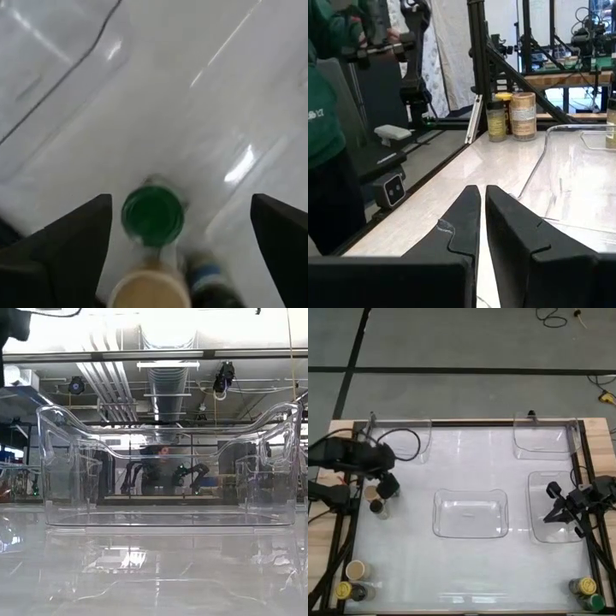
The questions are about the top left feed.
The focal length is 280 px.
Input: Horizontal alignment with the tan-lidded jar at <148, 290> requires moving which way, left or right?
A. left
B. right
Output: A. left
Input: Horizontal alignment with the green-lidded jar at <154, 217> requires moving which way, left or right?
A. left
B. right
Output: A. left
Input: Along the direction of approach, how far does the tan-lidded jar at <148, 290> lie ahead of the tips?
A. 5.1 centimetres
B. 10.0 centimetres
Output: A. 5.1 centimetres
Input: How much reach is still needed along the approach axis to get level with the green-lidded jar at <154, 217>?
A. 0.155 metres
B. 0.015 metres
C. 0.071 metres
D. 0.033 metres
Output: C. 0.071 metres
